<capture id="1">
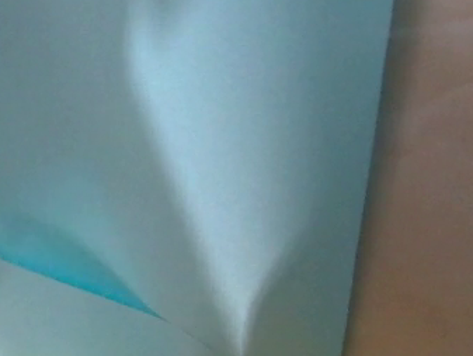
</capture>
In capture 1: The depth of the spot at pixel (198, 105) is nine centimetres.
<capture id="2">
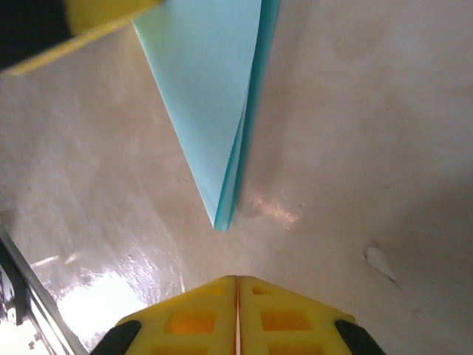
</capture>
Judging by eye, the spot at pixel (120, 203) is fifteen centimetres from the camera.
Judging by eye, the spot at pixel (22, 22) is seven centimetres from the camera.
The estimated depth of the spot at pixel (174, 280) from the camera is thirteen centimetres.
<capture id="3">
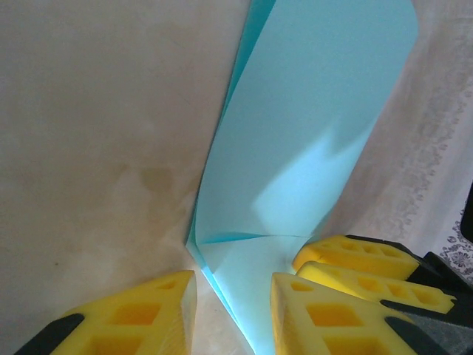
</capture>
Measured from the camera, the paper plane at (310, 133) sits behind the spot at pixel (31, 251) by six centimetres.
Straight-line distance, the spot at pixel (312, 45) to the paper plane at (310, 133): three centimetres.
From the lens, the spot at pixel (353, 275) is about thirteen centimetres away.
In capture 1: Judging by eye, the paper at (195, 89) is nine centimetres from the camera.
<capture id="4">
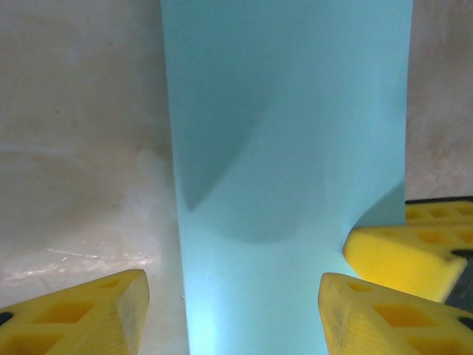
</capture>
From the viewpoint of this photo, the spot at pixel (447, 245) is ten centimetres away.
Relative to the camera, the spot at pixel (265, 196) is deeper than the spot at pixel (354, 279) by five centimetres.
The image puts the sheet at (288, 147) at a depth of thirteen centimetres.
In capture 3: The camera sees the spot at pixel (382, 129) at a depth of nineteen centimetres.
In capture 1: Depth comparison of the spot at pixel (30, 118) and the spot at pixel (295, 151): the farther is the spot at pixel (30, 118).
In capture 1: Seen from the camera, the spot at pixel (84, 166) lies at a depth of ten centimetres.
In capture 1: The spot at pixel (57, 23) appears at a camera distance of ten centimetres.
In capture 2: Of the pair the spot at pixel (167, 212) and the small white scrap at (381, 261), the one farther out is the spot at pixel (167, 212).
